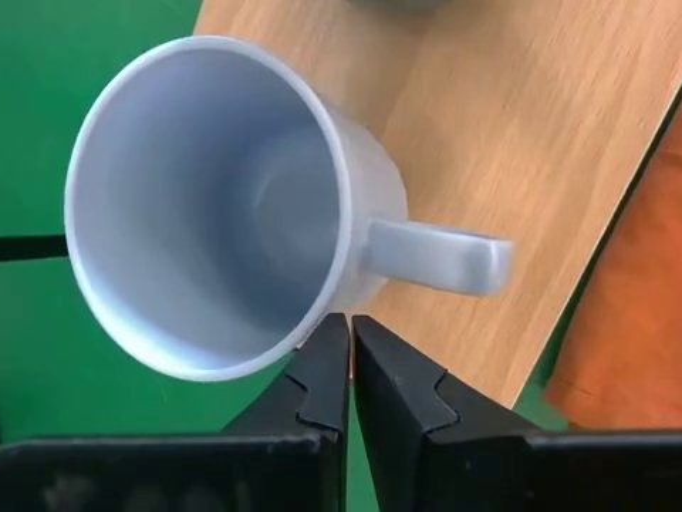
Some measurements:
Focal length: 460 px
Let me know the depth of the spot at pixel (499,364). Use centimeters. 17.5
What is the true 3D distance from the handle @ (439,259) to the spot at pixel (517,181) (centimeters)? 9.3
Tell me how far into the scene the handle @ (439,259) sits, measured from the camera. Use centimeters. 9.4
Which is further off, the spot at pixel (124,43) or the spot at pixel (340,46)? spot at pixel (124,43)
